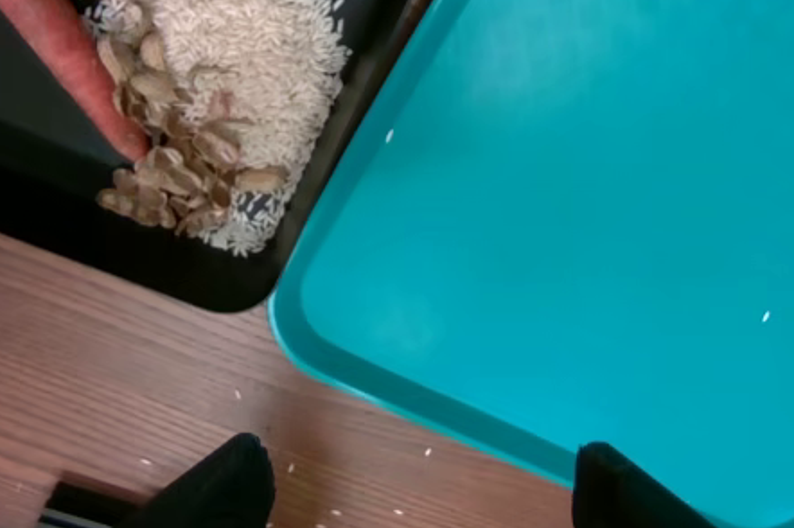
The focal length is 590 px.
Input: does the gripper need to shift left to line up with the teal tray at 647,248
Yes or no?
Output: No
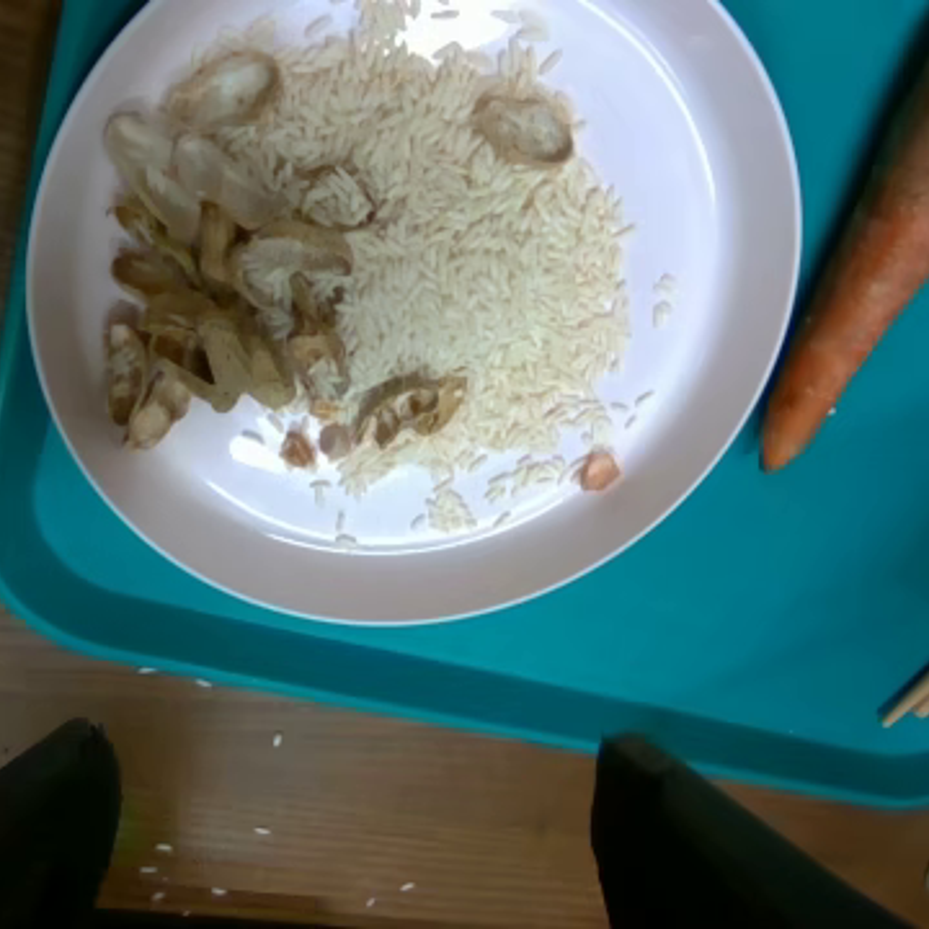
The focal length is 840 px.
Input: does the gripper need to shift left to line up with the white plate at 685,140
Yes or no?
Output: No
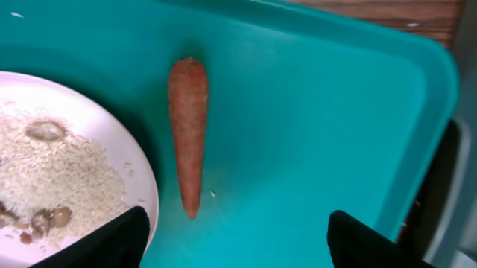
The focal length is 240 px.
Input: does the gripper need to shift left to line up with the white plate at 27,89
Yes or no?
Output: Yes
